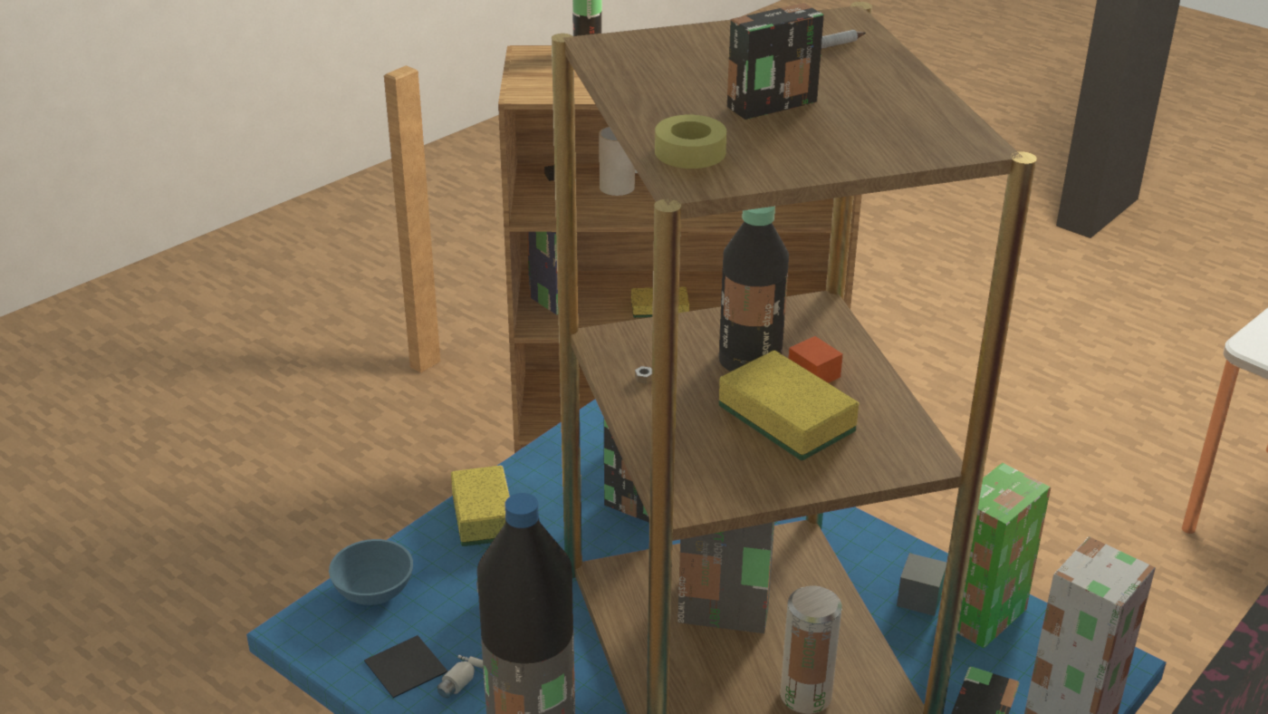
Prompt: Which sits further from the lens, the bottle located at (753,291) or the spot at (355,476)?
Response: the spot at (355,476)

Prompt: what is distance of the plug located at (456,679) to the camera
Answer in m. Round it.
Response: roughly 1.6m

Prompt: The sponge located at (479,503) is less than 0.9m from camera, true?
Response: no

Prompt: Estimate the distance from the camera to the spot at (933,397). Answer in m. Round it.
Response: roughly 3.7m

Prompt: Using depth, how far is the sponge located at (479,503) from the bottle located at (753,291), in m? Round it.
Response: roughly 0.5m

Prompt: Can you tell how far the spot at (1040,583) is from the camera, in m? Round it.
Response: roughly 3.2m

